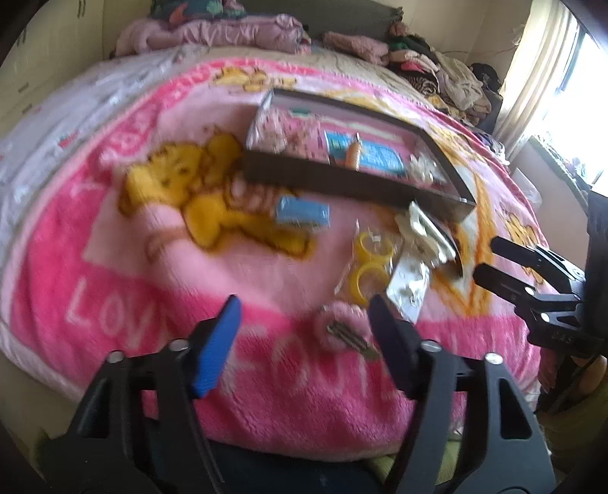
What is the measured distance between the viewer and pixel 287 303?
17.2cm

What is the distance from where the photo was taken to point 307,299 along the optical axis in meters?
0.178

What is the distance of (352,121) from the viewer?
381 millimetres

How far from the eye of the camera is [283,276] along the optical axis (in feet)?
0.604

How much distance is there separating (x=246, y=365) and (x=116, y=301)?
0.120 m

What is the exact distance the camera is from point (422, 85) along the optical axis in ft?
3.953

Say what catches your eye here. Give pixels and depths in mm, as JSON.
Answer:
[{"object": "pink fluffy clip", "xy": [342, 330], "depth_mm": 143}, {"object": "blanket", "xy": [114, 266], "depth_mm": 156}]

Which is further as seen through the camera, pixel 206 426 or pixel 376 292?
pixel 376 292

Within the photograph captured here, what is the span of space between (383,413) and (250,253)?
0.565 ft

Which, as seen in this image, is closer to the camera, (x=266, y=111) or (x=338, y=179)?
(x=338, y=179)

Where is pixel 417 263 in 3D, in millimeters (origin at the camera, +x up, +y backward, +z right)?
(-21, -207, 110)

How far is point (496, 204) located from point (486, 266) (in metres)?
0.381

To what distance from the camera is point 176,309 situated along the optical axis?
13.6 cm

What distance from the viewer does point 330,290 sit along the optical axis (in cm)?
18.7

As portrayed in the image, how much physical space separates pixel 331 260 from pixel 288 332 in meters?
0.074

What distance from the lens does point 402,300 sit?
0.174m

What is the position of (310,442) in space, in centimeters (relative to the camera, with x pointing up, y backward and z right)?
(-15.0, -12.9, 0.5)
